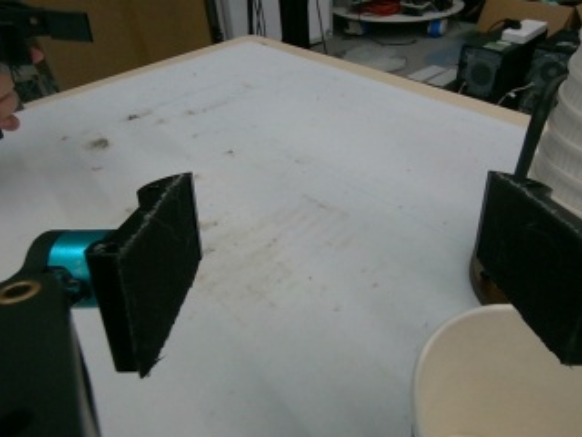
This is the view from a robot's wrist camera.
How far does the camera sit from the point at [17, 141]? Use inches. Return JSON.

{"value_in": 18.7}

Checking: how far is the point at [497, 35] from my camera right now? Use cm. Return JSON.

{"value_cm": 151.2}

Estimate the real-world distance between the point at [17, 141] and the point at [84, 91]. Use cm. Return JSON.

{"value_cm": 14.4}

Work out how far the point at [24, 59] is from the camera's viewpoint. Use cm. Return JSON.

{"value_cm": 27.7}

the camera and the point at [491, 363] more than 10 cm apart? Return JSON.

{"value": true}

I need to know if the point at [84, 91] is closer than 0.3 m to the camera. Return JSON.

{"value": false}

